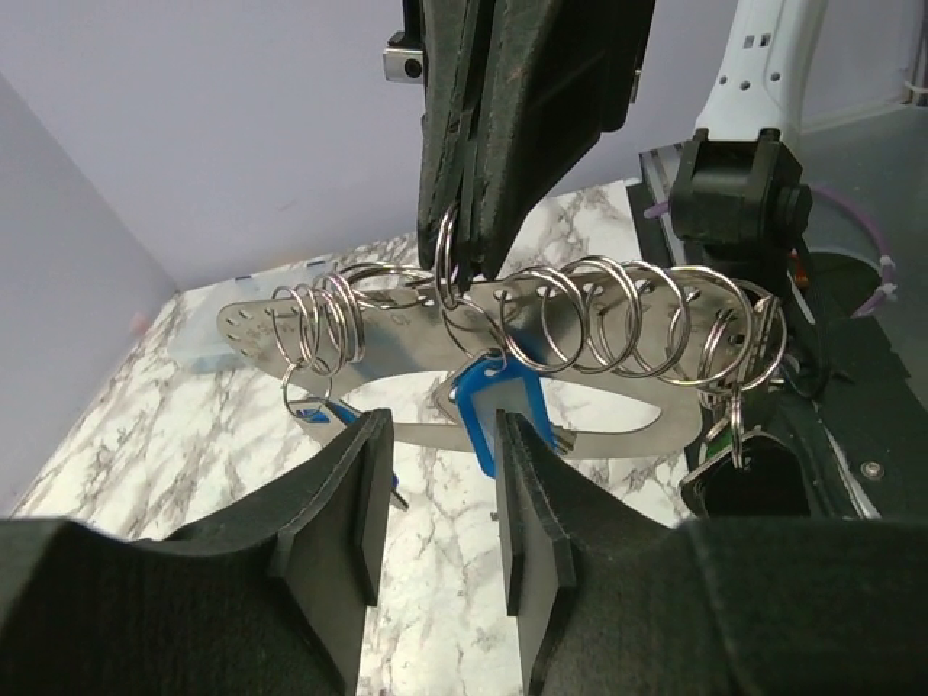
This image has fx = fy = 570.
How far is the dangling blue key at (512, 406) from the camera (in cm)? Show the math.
Physical span: about 2.3 cm
Edge pixels: (465, 427), (543, 394)
Span in the image = sqrt((543 - 465)^2 + (427 - 394)^2) = 85 px
Distance from the camera = focal length * physical span / span in the image = 570 * 2.3 / 85 = 15.4 cm
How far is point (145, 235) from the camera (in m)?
0.862
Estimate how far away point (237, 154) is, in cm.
75.7
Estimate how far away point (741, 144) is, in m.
0.380
